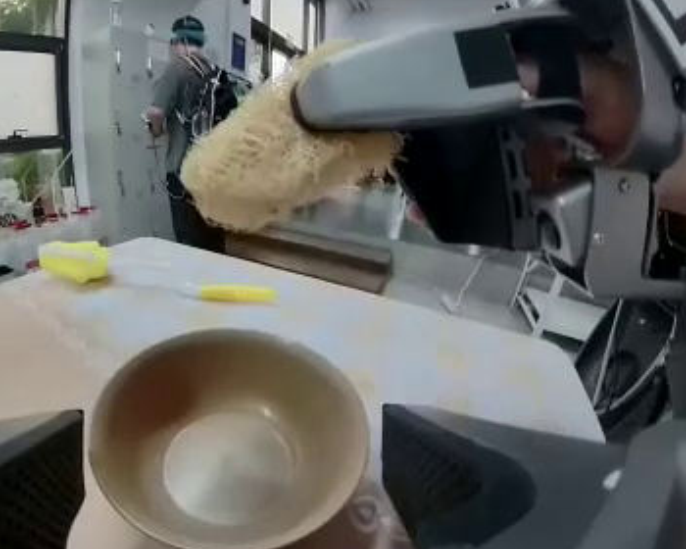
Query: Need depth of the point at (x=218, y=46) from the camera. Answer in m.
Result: 2.738 m
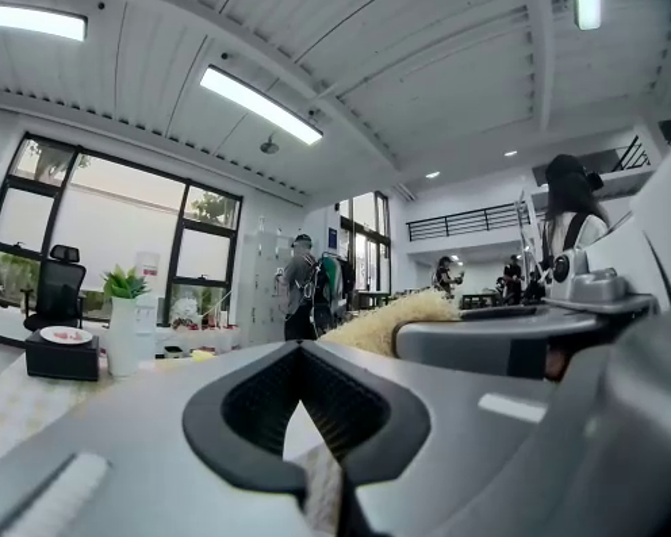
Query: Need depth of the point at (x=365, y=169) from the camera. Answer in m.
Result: 2.991 m
